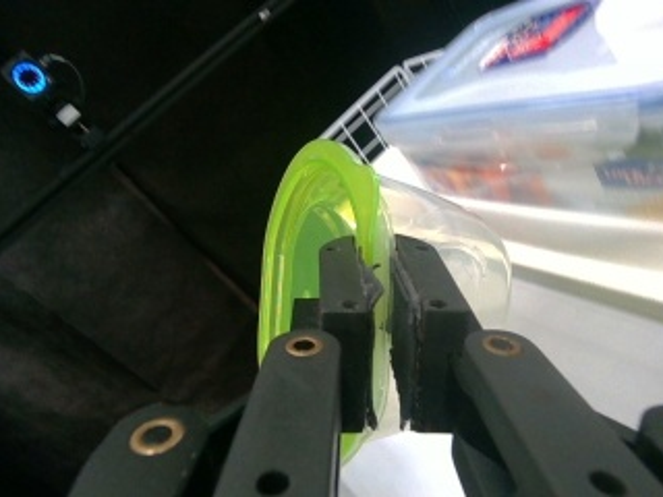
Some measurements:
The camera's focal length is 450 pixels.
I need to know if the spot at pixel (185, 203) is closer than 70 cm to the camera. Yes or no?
no
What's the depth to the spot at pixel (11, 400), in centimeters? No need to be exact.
Around 110 cm.
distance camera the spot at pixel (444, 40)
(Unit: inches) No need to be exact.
I'd say 55 in.
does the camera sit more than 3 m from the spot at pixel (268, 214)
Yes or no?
no
